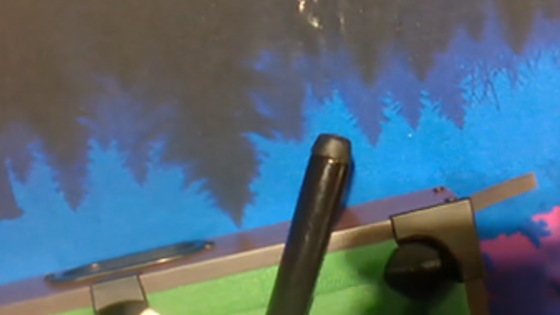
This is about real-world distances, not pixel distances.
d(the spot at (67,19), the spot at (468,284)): 25.2 cm
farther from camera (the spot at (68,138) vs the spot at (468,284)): the spot at (68,138)
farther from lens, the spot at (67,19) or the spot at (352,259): the spot at (67,19)
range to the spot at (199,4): 41.4 cm
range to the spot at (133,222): 42.6 cm
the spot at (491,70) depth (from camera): 40.7 cm
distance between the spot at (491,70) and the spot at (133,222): 21.6 cm
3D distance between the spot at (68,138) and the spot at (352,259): 17.6 cm
